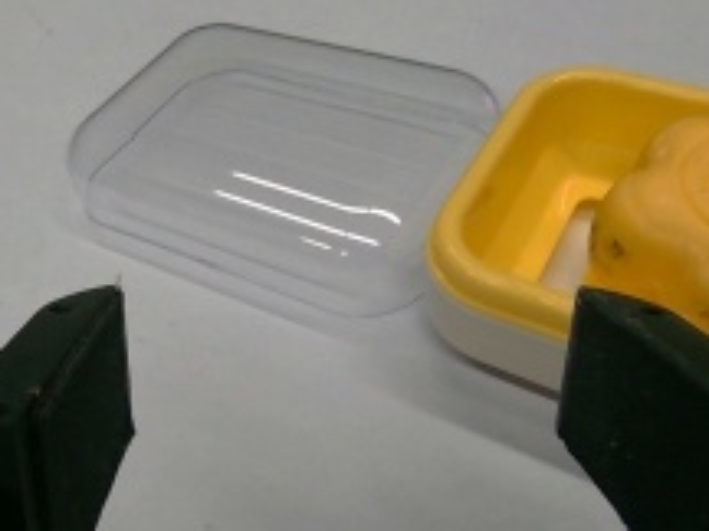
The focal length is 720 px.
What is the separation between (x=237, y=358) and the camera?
19.6 cm

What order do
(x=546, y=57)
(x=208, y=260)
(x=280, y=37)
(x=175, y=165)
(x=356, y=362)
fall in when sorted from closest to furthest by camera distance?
(x=356, y=362) < (x=208, y=260) < (x=175, y=165) < (x=546, y=57) < (x=280, y=37)

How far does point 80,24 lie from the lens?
0.327 m

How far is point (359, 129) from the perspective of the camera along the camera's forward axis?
261 millimetres

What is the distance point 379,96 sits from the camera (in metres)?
0.273

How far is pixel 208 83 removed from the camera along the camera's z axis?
287mm

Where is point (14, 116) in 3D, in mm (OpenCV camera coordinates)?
(-139, -61, 282)

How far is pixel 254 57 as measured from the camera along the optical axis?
0.976 feet

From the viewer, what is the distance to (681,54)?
27.9 cm

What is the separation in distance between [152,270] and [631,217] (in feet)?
0.448

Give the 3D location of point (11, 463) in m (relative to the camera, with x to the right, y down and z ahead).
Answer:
(-0.031, 0.018, 0.062)

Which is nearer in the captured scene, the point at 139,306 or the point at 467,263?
the point at 467,263

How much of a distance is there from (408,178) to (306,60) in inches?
3.30

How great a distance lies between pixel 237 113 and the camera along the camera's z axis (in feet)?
0.893

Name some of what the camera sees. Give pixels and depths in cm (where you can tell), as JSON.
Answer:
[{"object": "clear rectangular plastic lid", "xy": [287, 168]}, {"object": "shallow yellow rectangular plastic tray", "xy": [510, 250], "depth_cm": 20.0}]

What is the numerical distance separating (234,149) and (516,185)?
0.105 m

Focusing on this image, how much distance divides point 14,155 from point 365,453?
18.4 cm

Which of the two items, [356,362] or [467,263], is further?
[356,362]
